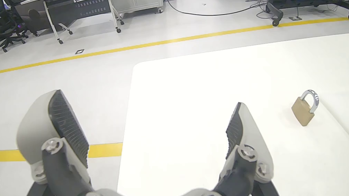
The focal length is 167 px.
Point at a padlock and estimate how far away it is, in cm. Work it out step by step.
Pixel: (303, 115)
Opposite edges: (296, 99), (314, 113)
Span in pixels = sqrt((314 - 296)**2 + (113 - 99)**2) = 23 px
Physical span ~ 3.9 cm
Distance = focal length * physical span / span in pixels = 167 * 3.9 / 23 = 28.3 cm
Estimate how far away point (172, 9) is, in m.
3.059
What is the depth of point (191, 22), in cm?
247.5
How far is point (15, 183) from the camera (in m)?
1.052
